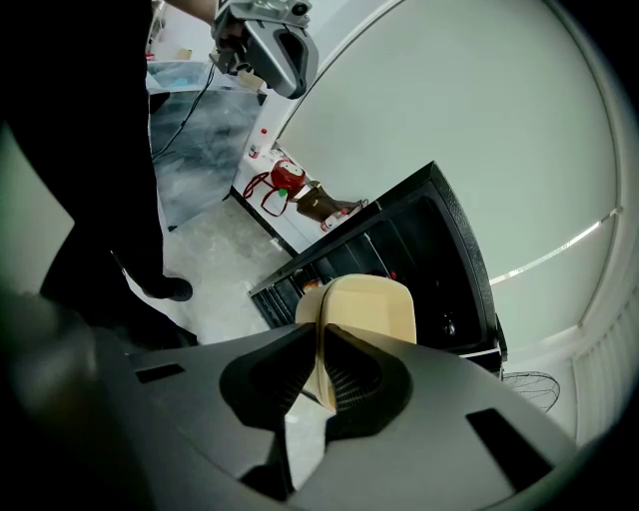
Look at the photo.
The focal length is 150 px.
between the point at (448, 348) and the point at (356, 136) which is further from camera
Return JSON.
=> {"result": "point at (356, 136)"}
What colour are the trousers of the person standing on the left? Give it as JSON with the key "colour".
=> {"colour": "black"}
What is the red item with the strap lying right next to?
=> A dark brownish object
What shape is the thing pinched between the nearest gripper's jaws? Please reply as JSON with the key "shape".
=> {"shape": "rounded rectangle"}
From the camera's viewpoint, is the point at (437, 138) closer in than the point at (290, 316)? Return JSON.
=> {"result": true}
Camera distance of the spot at (439, 259)? Give it in cm. Return JSON.
=> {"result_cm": 40.7}
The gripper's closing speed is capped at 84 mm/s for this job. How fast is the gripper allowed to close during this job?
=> It may close at up to 84 mm/s.
